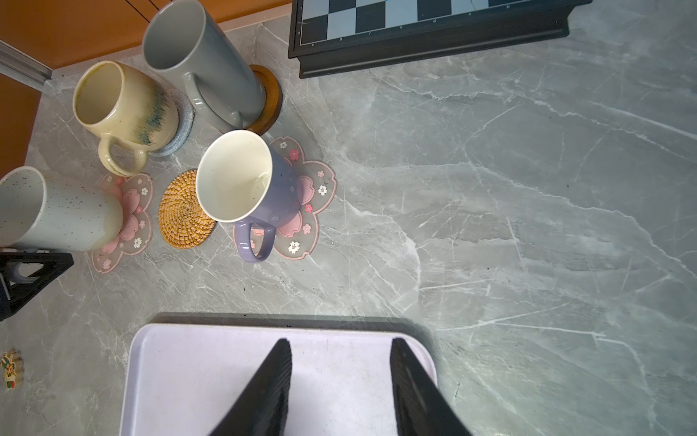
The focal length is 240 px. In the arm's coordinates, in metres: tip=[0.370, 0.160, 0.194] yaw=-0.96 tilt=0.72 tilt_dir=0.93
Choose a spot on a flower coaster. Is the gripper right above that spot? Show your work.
Flower coaster: at (296, 235)
Going straight down, the gripper lands at: (386, 300)
Error right in the picture ≈ -0.108 m
Error up in the picture ≈ 0.068 m
Picture right, in the arm's axes = (cos(yaw), sin(yaw)) = (cos(-0.96), sin(-0.96)) = (0.574, -0.819)
Picture up, in the arm's axes = (-sin(yaw), cos(yaw)) = (0.819, 0.574)
Move = error right × picture right + error up × picture up = -0.108 × (0.574, -0.819) + 0.068 × (0.819, 0.574) = (-0.006, 0.127) m
Goal = tip + move = (0.370, 0.160) + (-0.006, 0.127) = (0.364, 0.287) m
Length of the move = √((-0.006)² + 0.127²) = 0.127 m
Lined up (within 0.02 m)? 0.127 ≥ 0.02, so no
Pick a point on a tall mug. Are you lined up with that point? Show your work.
Tall mug: at (182, 26)
Going straight down, the gripper lands at: (386, 300)
Error right in the picture ≈ -0.199 m
Error up in the picture ≈ 0.267 m
Picture right, in the arm's axes = (cos(yaw), sin(yaw)) = (cos(-0.96), sin(-0.96)) = (0.574, -0.819)
Picture up, in the arm's axes = (-sin(yaw), cos(yaw)) = (0.819, 0.574)
Move = error right × picture right + error up × picture up = -0.199 × (0.574, -0.819) + 0.267 × (0.819, 0.574) = (0.104, 0.316) m
Goal = tip + move = (0.370, 0.160) + (0.104, 0.316) = (0.474, 0.476) m
Length of the move = √(0.104² + 0.316²) = 0.333 m
Lined up (within 0.02 m)? 0.333 ≥ 0.02, so no
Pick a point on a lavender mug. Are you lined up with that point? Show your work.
Lavender mug: at (236, 180)
Going straight down, the gripper lands at: (386, 300)
Error right in the picture ≈ -0.166 m
Error up in the picture ≈ 0.124 m
Picture right, in the arm's axes = (cos(yaw), sin(yaw)) = (cos(-0.96), sin(-0.96)) = (0.574, -0.819)
Picture up, in the arm's axes = (-sin(yaw), cos(yaw)) = (0.819, 0.574)
Move = error right × picture right + error up × picture up = -0.166 × (0.574, -0.819) + 0.124 × (0.819, 0.574) = (0.006, 0.207) m
Goal = tip + move = (0.370, 0.160) + (0.006, 0.207) = (0.376, 0.367) m
Length of the move = √(0.006² + 0.207²) = 0.207 m
Lined up (within 0.02 m)? 0.207 ≥ 0.02, so no
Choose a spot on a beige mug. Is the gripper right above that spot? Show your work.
Beige mug: at (124, 108)
Going straight down, the gripper lands at: (386, 300)
Error right in the picture ≈ -0.299 m
Error up in the picture ≈ 0.206 m
Picture right, in the arm's axes = (cos(yaw), sin(yaw)) = (cos(-0.96), sin(-0.96)) = (0.574, -0.819)
Picture up, in the arm's axes = (-sin(yaw), cos(yaw)) = (0.819, 0.574)
Move = error right × picture right + error up × picture up = -0.299 × (0.574, -0.819) + 0.206 × (0.819, 0.574) = (-0.003, 0.363) m
Goal = tip + move = (0.370, 0.160) + (-0.003, 0.363) = (0.367, 0.523) m
Length of the move = √((-0.003)² + 0.363²) = 0.363 m
Lined up (within 0.02 m)? 0.363 ≥ 0.02, so no
